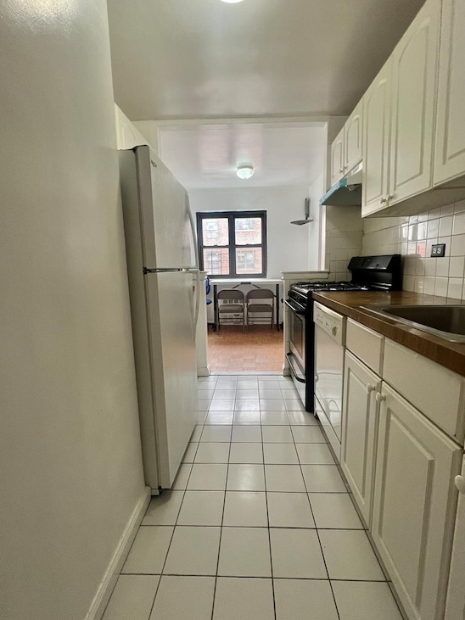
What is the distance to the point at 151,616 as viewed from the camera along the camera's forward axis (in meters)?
0.90

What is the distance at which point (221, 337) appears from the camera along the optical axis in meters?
4.65

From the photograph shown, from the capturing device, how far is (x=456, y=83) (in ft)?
3.22

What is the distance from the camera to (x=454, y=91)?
990 mm

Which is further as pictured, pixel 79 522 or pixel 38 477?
pixel 79 522

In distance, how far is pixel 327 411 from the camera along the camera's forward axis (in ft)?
5.45

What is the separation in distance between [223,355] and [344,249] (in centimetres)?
199

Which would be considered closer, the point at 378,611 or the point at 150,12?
the point at 378,611

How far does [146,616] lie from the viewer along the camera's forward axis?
90 cm

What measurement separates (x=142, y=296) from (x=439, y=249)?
63.6 inches

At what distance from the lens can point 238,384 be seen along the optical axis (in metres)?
2.69

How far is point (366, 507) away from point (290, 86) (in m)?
2.70

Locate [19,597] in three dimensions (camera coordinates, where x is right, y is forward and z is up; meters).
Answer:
(-0.45, 0.58, -0.60)

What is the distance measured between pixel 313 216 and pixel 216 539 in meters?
4.67

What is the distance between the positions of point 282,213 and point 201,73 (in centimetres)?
347

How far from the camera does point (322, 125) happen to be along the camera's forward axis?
253 cm

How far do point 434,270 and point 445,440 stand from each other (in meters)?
1.28

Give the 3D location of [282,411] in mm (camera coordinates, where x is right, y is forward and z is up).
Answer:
(401, 2160, -804)

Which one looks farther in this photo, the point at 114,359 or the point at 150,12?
the point at 150,12

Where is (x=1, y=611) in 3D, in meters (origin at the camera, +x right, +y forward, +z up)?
(-0.45, 0.54, -0.58)

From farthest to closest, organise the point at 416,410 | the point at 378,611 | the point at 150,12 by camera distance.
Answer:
the point at 150,12, the point at 378,611, the point at 416,410

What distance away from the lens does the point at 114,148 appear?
111 centimetres

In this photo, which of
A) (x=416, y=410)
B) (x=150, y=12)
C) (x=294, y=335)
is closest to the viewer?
(x=416, y=410)
